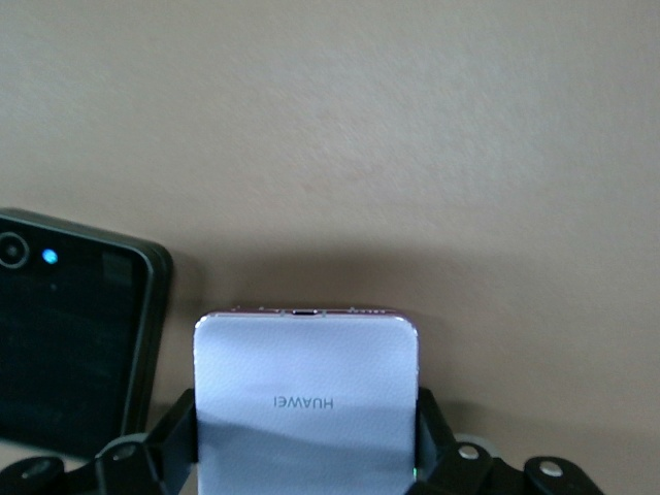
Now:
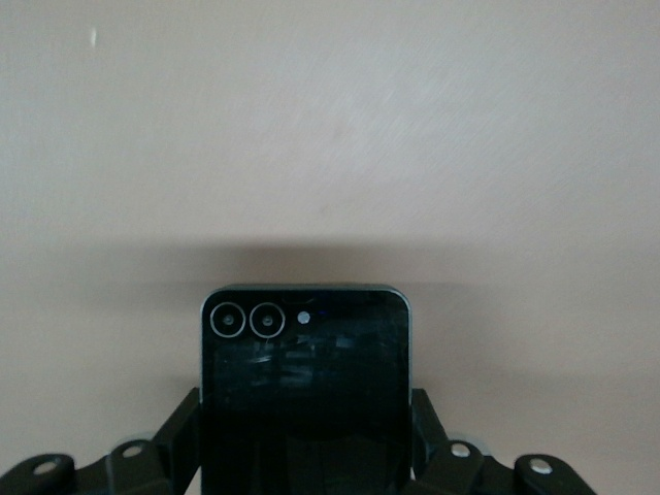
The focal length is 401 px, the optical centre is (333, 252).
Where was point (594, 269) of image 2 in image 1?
[486, 171]
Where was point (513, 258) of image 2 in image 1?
[380, 140]
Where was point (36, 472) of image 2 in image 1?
on the gripper
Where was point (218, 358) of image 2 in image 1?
moved
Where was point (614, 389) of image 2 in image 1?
[495, 337]
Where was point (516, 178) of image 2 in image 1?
[394, 33]
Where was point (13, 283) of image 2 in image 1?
out of view
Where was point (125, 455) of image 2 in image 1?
on the gripper
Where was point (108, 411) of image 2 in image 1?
out of view
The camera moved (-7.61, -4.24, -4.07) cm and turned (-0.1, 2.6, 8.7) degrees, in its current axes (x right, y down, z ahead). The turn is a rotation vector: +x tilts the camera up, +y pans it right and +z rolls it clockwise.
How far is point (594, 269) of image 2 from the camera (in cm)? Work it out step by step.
In image 1: (486, 171)
Lens distortion: small
Without the rotation = (486, 171) rotated by (0.1, -2.6, -8.7) degrees = (452, 151)
Disparity in x = 452 - 594 = -142 px
Pixels from centre = 452 - 333 = 119 px
Depth = (focal length * move right - pixels from centre * move ahead) / disparity = (401 * (-7.61) - 119 * (-4.07)) / (-142) = (-3051.61 - (-484.33)) / (-142) = -2567.28 / (-142) = 18.1 cm
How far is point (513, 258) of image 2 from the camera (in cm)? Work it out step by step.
In image 1: (380, 140)
Lens distortion: small
Without the rotation = (380, 140) rotated by (0.1, -2.6, -8.7) degrees = (344, 135)
Disparity in x = 344 - 513 = -169 px
Pixels from centre = 344 - 333 = 11 px
Depth = (focal length * move right - pixels from centre * move ahead) / disparity = (401 * (-7.61) - 11 * (-4.07)) / (-169) = (-3051.61 - (-44.77)) / (-169) = -3006.84 / (-169) = 17.8 cm
